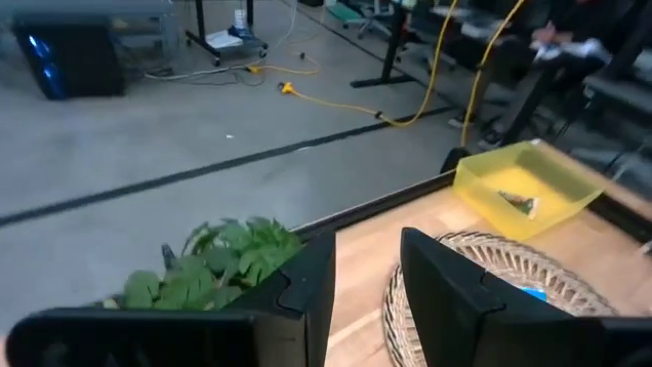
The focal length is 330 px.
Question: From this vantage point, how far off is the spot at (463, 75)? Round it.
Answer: 385 centimetres from the camera.

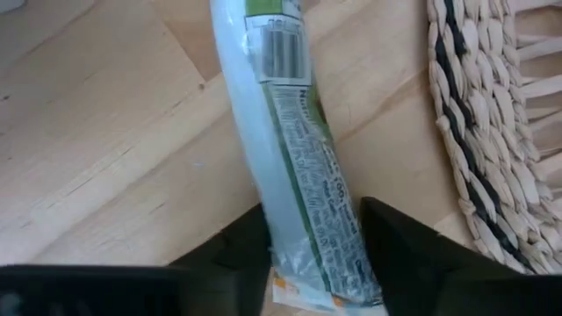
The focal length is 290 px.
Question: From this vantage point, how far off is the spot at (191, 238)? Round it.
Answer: 11 centimetres from the camera.

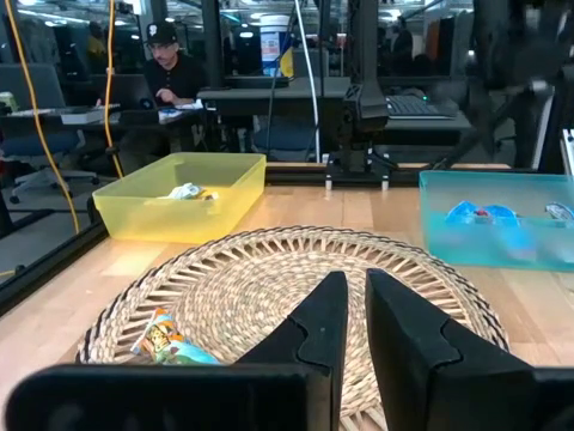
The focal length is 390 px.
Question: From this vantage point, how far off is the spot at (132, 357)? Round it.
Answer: 34 centimetres from the camera.

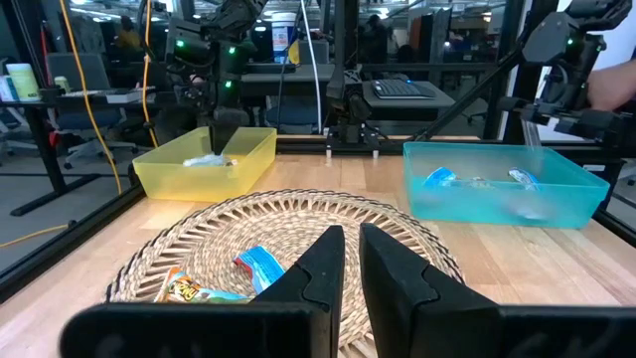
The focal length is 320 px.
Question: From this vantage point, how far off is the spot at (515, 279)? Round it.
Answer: 35 centimetres from the camera.

